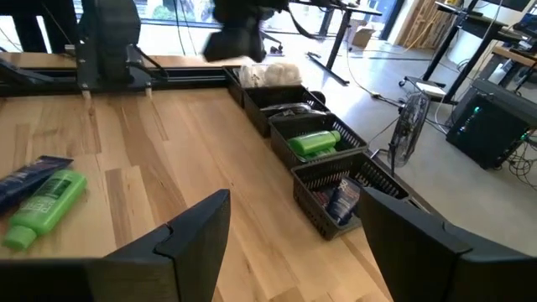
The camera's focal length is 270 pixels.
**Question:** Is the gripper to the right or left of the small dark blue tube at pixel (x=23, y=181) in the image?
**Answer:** right

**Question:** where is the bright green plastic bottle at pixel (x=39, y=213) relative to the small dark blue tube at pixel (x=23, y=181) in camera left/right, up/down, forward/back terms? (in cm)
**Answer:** 4.4 cm right, 3.1 cm down, 2.9 cm back

